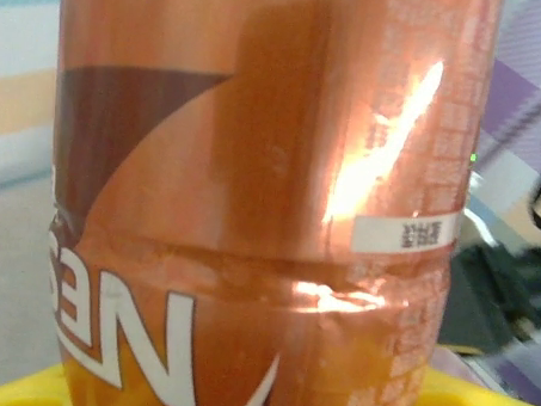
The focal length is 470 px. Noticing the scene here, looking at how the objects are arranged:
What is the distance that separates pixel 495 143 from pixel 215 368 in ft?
2.460

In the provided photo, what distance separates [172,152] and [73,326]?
1.09 inches

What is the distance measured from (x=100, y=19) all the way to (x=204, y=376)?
0.143ft

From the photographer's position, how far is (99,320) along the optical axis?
0.056 meters

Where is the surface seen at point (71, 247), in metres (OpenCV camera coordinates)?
(-0.026, 0.006, 0.059)

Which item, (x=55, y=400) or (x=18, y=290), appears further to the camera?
(x=18, y=290)

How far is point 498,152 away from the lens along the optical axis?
2.354ft

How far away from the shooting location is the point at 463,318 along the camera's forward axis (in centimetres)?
28.8

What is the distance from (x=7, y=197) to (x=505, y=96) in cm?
70.3

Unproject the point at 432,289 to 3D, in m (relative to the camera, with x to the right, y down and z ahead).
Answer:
(0.021, 0.011, 0.064)

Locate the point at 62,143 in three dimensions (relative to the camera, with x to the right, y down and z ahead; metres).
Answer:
(-0.028, -0.008, 0.060)

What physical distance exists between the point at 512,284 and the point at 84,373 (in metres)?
0.300

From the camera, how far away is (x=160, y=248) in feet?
0.175

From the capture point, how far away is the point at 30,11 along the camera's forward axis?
1.564 ft

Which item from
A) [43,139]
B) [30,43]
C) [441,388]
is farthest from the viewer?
[43,139]

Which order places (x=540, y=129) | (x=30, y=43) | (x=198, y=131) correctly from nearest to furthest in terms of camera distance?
(x=198, y=131) → (x=30, y=43) → (x=540, y=129)

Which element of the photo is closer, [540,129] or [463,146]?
[463,146]

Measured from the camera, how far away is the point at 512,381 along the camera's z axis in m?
0.812

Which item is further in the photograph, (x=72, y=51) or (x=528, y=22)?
(x=528, y=22)

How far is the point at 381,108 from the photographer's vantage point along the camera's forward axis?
0.054 m

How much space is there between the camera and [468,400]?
7.0 centimetres

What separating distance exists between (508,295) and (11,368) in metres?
0.465

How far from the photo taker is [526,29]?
64.6 cm
